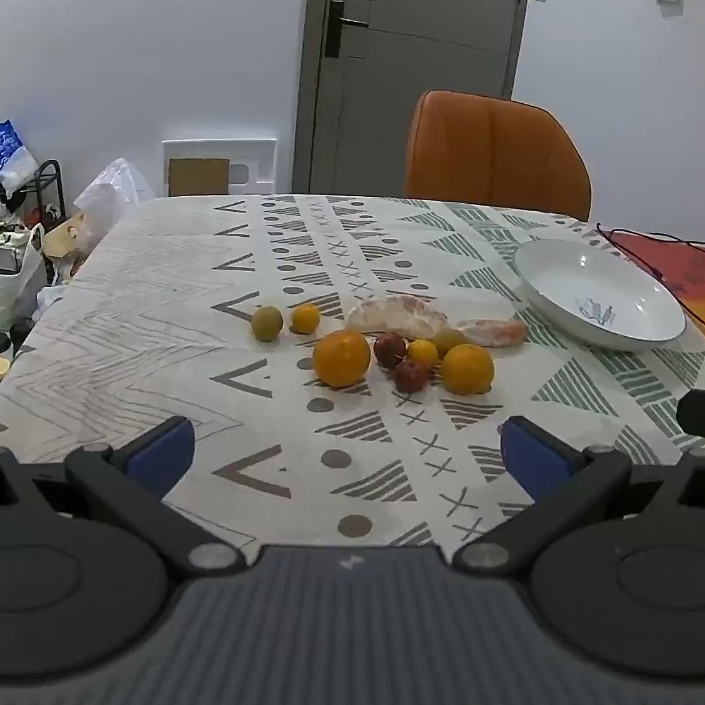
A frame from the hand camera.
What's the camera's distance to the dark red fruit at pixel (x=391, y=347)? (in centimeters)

34.4 cm.

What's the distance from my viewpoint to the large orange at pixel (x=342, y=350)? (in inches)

12.5 in.

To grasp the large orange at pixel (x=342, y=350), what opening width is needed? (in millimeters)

40 mm.

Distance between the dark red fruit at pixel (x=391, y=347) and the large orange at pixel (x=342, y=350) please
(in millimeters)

45 mm.

